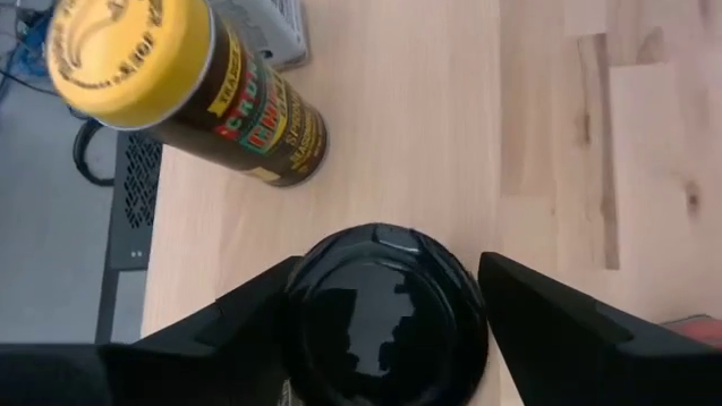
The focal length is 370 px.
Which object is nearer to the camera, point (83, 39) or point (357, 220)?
point (83, 39)

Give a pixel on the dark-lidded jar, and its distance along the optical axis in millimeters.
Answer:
(384, 316), 73 millimeters

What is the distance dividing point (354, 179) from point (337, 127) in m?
0.030

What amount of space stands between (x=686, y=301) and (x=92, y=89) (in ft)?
1.202

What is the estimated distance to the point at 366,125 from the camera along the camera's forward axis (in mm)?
192

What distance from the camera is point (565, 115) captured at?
30.4cm

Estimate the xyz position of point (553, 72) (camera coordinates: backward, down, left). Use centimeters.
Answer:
(-31.2, -11.2, -16.5)

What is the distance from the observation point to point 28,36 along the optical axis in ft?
4.970

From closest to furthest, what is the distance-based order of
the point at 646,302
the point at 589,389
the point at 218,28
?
the point at 589,389, the point at 218,28, the point at 646,302

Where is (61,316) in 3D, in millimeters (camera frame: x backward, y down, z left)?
(-1318, 411, 1080)

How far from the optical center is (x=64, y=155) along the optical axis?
1.430 meters

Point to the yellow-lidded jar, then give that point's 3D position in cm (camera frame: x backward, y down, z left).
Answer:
(185,91), at (-10.4, -3.1, 4.9)

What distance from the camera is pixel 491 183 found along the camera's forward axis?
0.171 m

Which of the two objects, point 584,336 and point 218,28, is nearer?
point 584,336

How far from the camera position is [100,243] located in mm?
1319

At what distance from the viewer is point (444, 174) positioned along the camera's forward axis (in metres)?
0.177

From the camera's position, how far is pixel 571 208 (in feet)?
0.960
